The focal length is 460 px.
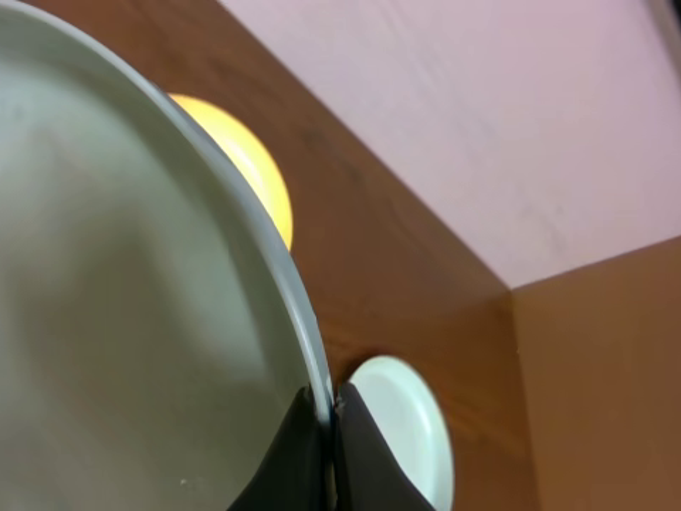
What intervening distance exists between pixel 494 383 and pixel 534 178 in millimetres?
328

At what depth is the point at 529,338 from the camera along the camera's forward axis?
2.827ft

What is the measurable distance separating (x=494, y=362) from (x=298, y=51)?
0.56 meters

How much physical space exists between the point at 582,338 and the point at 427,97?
48.8 centimetres

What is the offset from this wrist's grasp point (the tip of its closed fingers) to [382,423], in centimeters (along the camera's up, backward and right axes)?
(-14.4, -39.7, 4.9)

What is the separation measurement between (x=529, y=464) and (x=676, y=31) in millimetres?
618

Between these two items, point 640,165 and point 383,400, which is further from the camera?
point 640,165

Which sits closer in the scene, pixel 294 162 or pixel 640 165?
pixel 294 162

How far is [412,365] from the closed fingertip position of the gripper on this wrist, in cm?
50.8

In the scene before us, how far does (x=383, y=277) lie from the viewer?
0.61 meters

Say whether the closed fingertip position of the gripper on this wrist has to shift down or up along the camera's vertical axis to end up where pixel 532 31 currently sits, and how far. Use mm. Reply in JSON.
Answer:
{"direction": "up", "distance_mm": 302}

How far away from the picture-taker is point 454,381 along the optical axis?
0.65 metres

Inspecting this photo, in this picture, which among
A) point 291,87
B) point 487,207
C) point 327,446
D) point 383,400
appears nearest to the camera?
point 327,446

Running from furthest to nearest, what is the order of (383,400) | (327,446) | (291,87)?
1. (291,87)
2. (383,400)
3. (327,446)

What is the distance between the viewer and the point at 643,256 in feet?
2.65

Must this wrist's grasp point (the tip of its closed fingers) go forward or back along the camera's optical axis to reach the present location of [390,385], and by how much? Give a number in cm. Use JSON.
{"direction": "forward", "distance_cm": 42.9}

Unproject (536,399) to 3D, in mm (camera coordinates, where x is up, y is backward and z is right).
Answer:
(-242, -790, 329)

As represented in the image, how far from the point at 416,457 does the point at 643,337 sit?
457 mm

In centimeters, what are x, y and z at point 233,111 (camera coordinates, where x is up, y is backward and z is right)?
(15.9, -50.2, -11.9)

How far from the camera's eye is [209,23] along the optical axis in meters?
0.53

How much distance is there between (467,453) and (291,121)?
1.589 feet

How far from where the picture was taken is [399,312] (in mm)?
609

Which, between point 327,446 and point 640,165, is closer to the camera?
point 327,446

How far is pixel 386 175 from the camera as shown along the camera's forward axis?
2.378 feet

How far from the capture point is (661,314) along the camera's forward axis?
29.10 inches

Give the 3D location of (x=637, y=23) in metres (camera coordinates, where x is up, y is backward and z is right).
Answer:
(0.269, -0.548, 0.344)

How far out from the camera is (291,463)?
0.208ft
